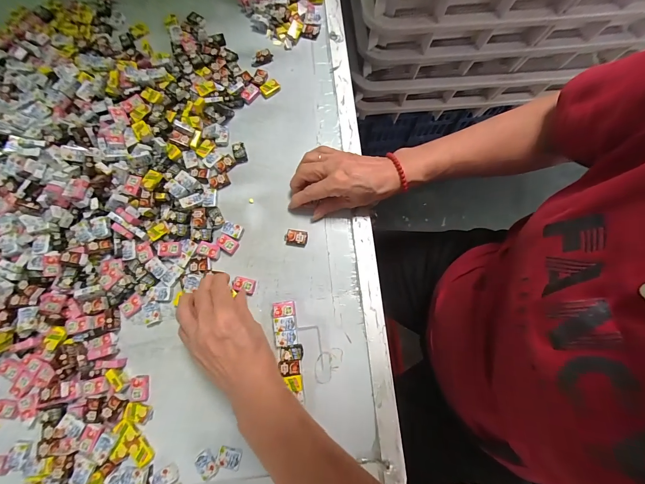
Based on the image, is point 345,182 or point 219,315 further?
point 345,182

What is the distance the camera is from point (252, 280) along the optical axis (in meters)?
0.358

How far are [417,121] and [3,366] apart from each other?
90.4 centimetres

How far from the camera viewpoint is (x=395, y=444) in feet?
1.055

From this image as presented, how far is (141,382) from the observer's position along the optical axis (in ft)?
1.077

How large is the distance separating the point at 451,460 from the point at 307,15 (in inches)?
28.22

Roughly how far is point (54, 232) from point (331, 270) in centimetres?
33.5

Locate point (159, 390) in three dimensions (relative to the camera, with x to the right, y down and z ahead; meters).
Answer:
(-0.187, 0.171, 0.328)

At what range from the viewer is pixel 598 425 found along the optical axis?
0.572 ft

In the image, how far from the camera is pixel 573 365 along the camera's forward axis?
193 mm

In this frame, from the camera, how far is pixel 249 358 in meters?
0.254

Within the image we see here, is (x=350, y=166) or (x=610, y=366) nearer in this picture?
(x=610, y=366)

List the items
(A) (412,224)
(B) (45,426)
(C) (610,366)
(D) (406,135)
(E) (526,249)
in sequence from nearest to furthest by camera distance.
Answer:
(C) (610,366) → (E) (526,249) → (B) (45,426) → (D) (406,135) → (A) (412,224)

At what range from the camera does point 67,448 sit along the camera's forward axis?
308mm

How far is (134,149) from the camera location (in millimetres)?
364

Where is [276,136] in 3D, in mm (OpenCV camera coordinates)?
(-65, -150, 404)

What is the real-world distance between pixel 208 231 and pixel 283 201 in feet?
0.342

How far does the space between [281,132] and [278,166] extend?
51 mm

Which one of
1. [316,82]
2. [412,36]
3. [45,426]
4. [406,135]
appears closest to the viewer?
[45,426]

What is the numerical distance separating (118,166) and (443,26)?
522 millimetres

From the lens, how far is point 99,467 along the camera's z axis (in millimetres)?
307

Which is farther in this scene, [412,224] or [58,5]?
[412,224]

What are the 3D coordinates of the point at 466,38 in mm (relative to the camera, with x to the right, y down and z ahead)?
(260, -370, 518)
